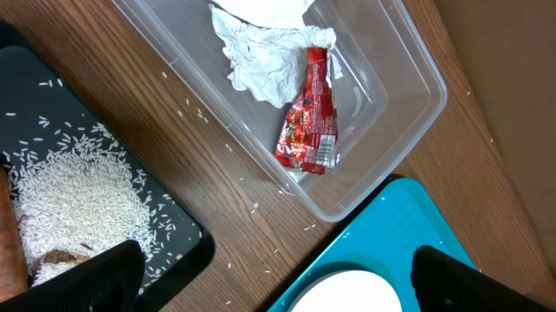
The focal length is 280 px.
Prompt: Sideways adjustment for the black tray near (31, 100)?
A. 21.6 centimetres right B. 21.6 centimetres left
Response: B

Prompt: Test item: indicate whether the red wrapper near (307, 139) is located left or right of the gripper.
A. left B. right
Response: B

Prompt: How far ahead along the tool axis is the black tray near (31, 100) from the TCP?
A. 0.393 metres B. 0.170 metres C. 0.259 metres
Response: B

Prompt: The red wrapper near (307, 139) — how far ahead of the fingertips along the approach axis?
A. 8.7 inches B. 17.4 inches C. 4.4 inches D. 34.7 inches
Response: A

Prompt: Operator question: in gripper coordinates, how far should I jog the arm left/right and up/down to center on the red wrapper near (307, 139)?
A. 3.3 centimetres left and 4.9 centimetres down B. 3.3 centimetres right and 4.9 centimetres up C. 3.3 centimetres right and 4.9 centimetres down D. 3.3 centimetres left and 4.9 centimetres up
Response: C

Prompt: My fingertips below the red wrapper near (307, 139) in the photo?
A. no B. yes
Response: B

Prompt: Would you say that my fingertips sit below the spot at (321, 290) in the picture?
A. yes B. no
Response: B

